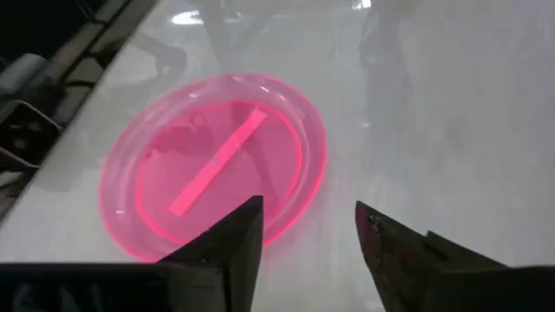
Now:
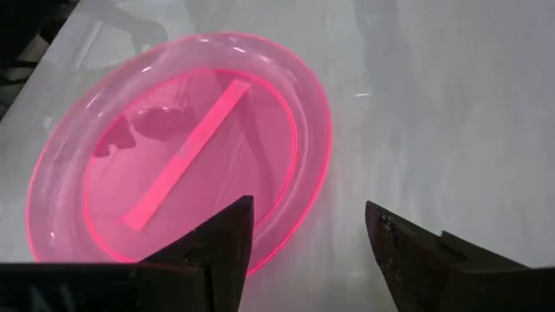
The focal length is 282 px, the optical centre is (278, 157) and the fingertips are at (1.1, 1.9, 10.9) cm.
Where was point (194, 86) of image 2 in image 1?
[224, 113]
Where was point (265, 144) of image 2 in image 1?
[278, 159]
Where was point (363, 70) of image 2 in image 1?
[364, 108]
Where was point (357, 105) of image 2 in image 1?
[356, 134]
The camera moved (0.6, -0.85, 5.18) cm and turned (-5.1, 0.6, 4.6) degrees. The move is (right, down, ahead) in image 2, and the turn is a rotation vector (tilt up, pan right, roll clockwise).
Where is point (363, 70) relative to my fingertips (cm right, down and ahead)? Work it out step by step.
Match in image 1: (364, 108)
Lens distortion: small
With the camera's turn undone = (364, 108) rotated by (5.1, -0.6, -4.6) degrees = (357, 75)
Disparity in x = 357 − 363 = -6 px, too small to triangulate
Depth ≈ 16.0 cm
Right of the camera = (x − centre x) × depth ÷ focal length = (363 − 278) × 16.0 ÷ 282 = 4.8 cm
Down from the camera = (y − centre y) × depth ÷ focal length = (70 − 157) × 16.0 ÷ 282 = -4.9 cm
From the fingertips = (right, down, depth) − fingertips = (4.8, -4.9, 16.0) − (1.1, 1.9, 10.9) = (3.7, -6.8, 5.1) cm
Between the fingers? no
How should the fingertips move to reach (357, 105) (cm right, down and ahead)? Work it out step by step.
Match in image 1: (356, 134)
Lens distortion: small
With the camera's turn undone = (356, 134) rotated by (5.1, -0.6, -4.6) degrees = (351, 102)
Disparity in x = 351 − 357 = -6 px, too small to triangulate
Depth ≈ 15.0 cm
Right of the camera = (x − centre x) × depth ÷ focal length = (357 − 278) × 15.0 ÷ 282 = 4.2 cm
Down from the camera = (y − centre y) × depth ÷ focal length = (105 − 157) × 15.0 ÷ 282 = -2.8 cm
From the fingertips = (right, down, depth) − fingertips = (4.2, -2.8, 15.0) − (1.1, 1.9, 10.9) = (3.1, -4.7, 4.1) cm
Between the fingers? no
